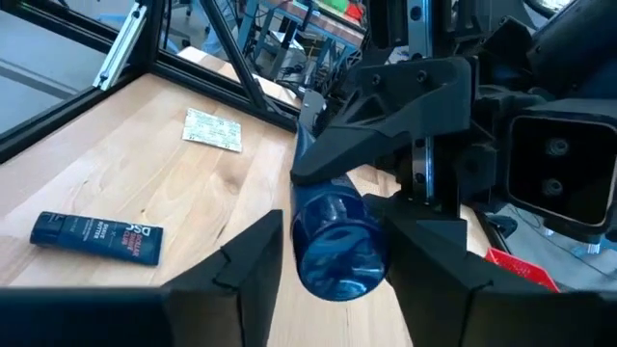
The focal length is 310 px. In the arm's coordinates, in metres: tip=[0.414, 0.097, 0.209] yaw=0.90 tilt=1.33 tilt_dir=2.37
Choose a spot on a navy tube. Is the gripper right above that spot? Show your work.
Navy tube: at (337, 235)
Spot straight below the gripper: (337, 224)
Offset right in the image: about -0.007 m
Offset up in the image: about -0.017 m
Image right, in the arm's axes = (cos(yaw), sin(yaw)) = (cos(0.90), sin(0.90)) = (0.622, 0.783)
Image up, in the arm's axes = (-sin(yaw), cos(yaw)) = (-0.783, 0.622)
Move = offset right * image right + offset up * image up = -0.007 * (0.622, 0.783) + (-0.017) * (-0.783, 0.622) = (0.009, -0.016) m
New position = tip + move = (0.414, 0.097) + (0.009, -0.016) = (0.423, 0.081) m
Length of the move = sqrt(0.009^2 + (-0.016)^2) = 0.018 m
Lined up (within 0.02 m)? 0.018 < 0.02, so yes
